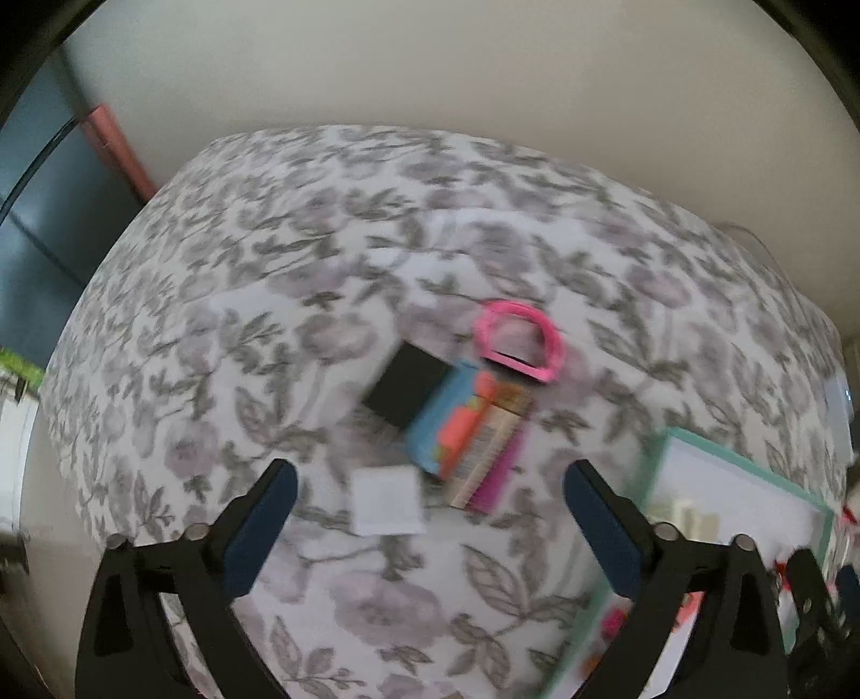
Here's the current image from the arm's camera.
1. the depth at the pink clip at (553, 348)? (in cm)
21.4 centimeters
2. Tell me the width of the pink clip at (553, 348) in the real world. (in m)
0.066 meters
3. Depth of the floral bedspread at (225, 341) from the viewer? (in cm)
26.8 centimeters
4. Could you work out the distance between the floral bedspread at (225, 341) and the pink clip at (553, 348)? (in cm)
28.2 centimeters
